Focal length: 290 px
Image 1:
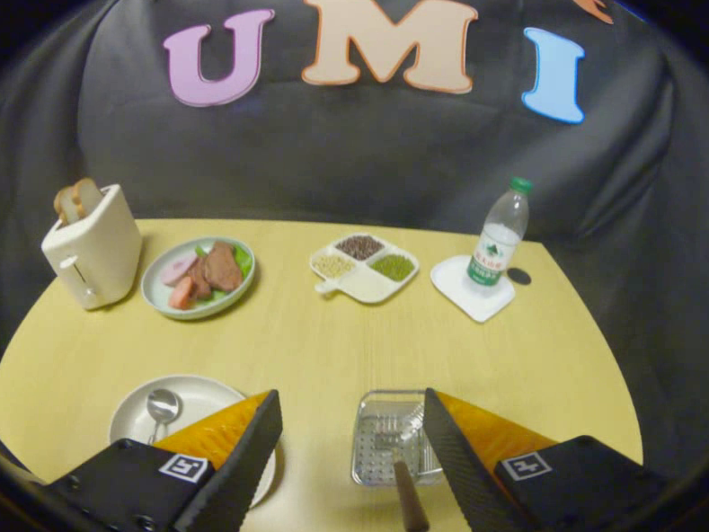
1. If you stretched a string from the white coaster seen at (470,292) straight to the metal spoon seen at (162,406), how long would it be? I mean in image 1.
About 48.7 centimeters.
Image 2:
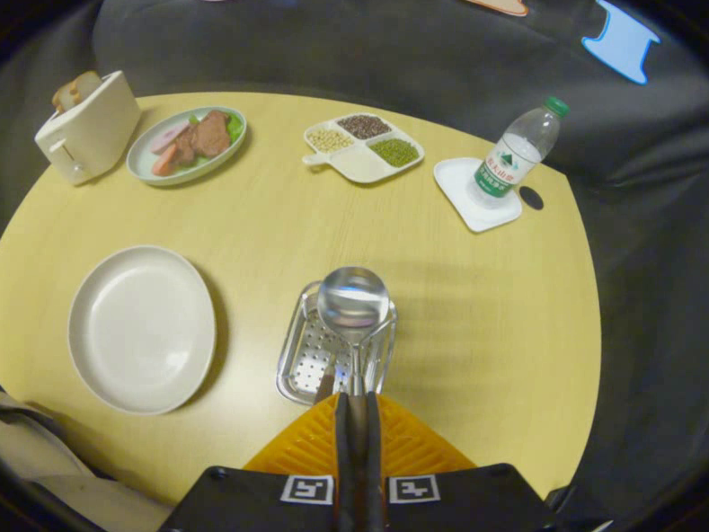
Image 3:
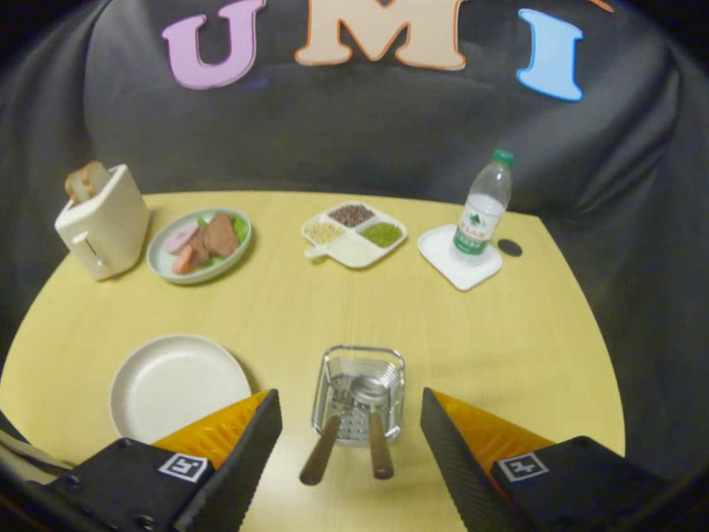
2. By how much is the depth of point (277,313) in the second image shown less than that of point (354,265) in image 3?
15.3 centimeters.
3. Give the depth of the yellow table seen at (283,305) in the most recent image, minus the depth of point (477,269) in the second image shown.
5.5 centimeters.
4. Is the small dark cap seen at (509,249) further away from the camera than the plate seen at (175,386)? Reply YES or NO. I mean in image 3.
YES.
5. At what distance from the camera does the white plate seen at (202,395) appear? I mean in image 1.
About 28.5 centimeters.
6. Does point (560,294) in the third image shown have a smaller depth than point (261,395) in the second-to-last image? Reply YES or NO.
NO.
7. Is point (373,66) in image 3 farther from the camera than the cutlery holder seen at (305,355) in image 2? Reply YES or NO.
YES.
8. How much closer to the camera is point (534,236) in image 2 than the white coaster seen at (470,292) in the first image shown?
6.2 centimeters.
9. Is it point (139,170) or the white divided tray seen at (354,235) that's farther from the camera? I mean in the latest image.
Point (139,170).
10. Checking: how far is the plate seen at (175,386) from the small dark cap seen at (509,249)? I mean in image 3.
About 60.3 centimeters.
